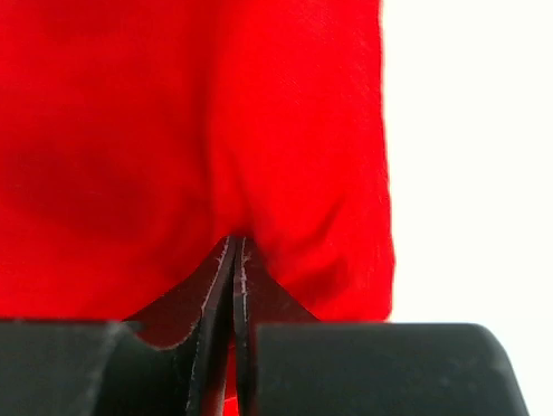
is the camera less than 200mm away from the surface at (x=12, y=133)
(Y/N)
Y
is the camera less than 350mm away from the surface at (x=453, y=113)
(Y/N)
Y
is the camera less than 53mm away from the surface at (x=238, y=3)
(Y/N)
N
